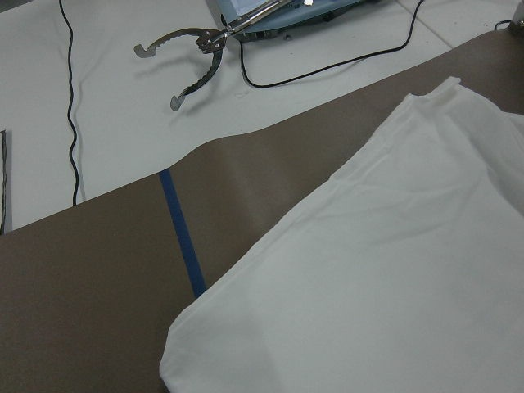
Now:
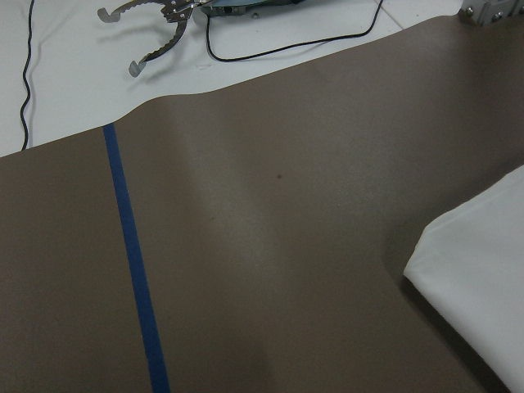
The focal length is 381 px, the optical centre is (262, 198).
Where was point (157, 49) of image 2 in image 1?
[195, 82]
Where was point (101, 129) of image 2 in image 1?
[158, 175]
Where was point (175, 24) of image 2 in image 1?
[211, 54]
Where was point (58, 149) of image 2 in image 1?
[117, 199]
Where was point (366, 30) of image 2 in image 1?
[403, 43]
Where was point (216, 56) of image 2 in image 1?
[253, 82]
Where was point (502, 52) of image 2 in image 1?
out of view
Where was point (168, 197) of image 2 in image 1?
[230, 245]
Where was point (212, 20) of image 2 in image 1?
[245, 45]
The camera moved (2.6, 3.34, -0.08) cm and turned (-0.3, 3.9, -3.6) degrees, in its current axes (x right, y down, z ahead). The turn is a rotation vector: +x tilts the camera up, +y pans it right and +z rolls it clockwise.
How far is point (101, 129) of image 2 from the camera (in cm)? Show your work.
Match in image 1: (158, 175)
Lens distortion: small
With the camera's turn undone = (158, 175) rotated by (0.3, -3.9, 3.6) degrees = (131, 165)
Parallax in y = 165 - 129 = 36 px
Pixels from centre = 165 - 198 = -33 px
Depth = (focal length * move down - pixels from centre * move ahead) / parallax = (381 * 3.34 - (-33) * (-0.08)) / 36 = (1272.54 - 2.64) / 36 = 1269.9 / 36 = 35.3 cm
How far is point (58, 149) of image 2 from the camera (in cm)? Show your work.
Match in image 1: (117, 199)
Lens distortion: small
With the camera's turn undone = (117, 199) rotated by (0.3, -3.9, 3.6) degrees = (87, 187)
Parallax in y = 187 - 149 = 38 px
Pixels from centre = 187 - 198 = -11 px
Depth = (focal length * move down - pixels from centre * move ahead) / parallax = (381 * 3.34 - (-11) * (-0.08)) / 38 = (1272.54 - 0.88) / 38 = 1271.66 / 38 = 33.5 cm
